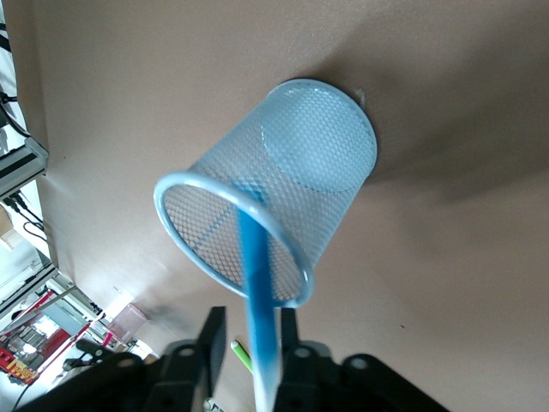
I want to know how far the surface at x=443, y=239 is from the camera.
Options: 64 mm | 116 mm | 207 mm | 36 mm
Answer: 207 mm
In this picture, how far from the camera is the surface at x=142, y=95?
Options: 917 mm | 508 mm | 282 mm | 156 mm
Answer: 282 mm
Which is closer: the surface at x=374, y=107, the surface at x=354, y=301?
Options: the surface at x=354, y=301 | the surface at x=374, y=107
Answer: the surface at x=374, y=107
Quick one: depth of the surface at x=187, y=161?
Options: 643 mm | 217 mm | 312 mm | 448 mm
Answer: 312 mm
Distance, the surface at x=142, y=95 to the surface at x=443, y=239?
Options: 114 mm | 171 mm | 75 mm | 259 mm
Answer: 259 mm
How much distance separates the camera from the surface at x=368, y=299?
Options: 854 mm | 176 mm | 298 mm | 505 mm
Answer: 298 mm
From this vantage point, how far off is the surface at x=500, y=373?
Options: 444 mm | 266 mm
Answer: 266 mm
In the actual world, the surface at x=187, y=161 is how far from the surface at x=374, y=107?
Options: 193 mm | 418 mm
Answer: 193 mm
